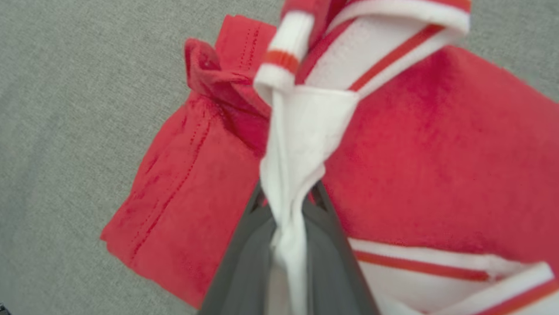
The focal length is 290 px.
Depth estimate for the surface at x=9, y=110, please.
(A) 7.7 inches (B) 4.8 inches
A
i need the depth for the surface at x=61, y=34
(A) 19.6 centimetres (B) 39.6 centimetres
A
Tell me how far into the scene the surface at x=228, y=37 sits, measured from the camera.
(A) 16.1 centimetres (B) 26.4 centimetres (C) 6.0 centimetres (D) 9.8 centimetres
A
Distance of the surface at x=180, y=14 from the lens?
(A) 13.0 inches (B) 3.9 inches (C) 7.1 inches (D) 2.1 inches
C
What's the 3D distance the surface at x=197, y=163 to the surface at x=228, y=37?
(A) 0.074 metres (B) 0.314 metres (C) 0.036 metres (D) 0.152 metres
A
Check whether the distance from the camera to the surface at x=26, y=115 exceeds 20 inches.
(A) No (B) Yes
A
